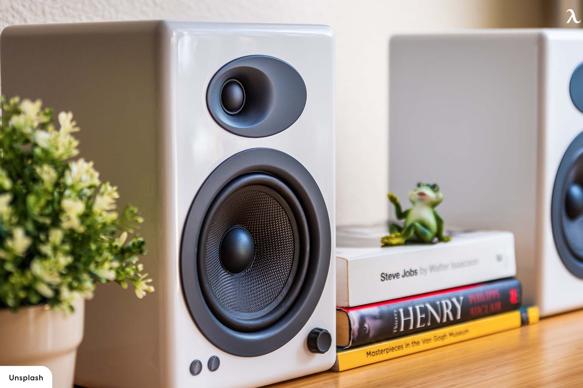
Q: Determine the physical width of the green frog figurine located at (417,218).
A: 65 millimeters
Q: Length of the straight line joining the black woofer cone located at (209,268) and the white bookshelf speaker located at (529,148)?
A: 367 millimeters
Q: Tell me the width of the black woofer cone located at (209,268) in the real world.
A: 156 millimeters
